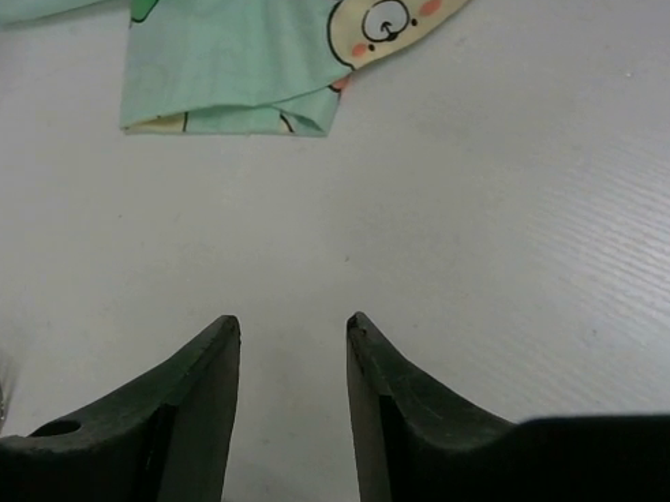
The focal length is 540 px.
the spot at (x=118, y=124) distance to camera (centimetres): 27.1
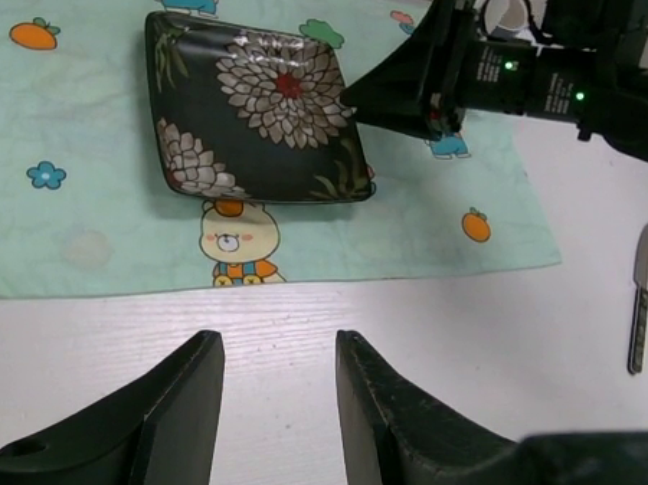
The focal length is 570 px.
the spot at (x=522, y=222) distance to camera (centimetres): 62.9
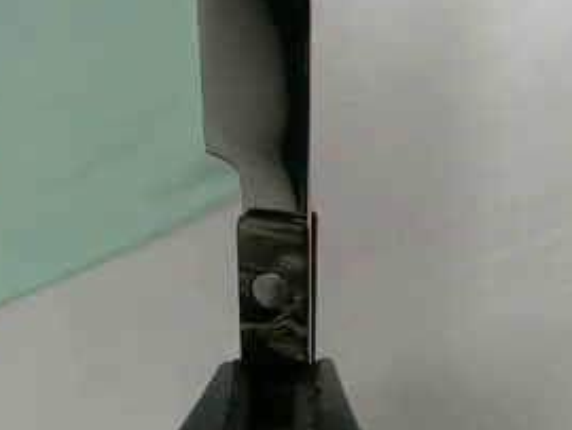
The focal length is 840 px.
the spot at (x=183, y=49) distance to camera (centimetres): 27.5
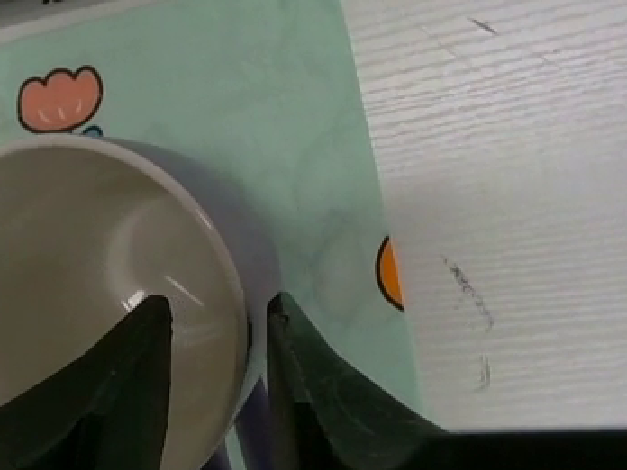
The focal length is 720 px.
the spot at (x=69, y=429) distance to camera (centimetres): 7.7
